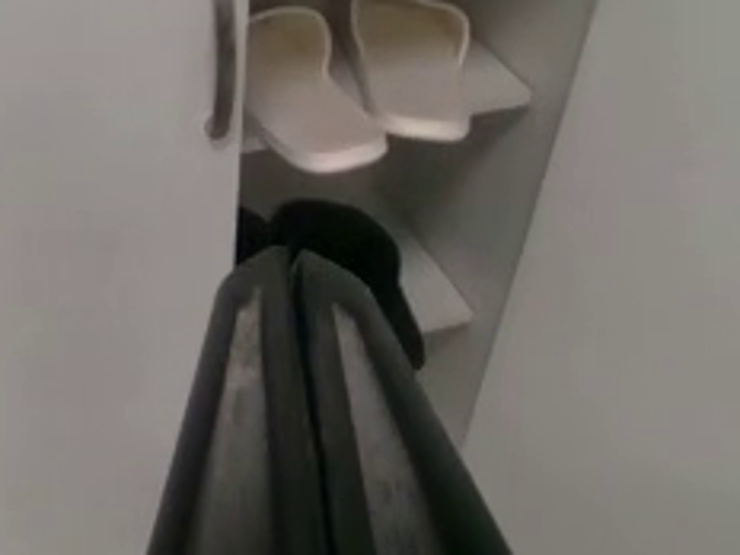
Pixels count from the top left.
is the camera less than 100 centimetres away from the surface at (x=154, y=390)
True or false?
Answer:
True.
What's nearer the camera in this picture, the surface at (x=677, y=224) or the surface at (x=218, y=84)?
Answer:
The surface at (x=218, y=84).
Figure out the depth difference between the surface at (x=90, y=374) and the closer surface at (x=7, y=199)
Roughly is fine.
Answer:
Approximately 10 centimetres.
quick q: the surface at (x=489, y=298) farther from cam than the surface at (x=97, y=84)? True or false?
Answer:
True.
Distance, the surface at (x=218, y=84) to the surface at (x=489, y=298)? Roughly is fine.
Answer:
Approximately 37 centimetres.
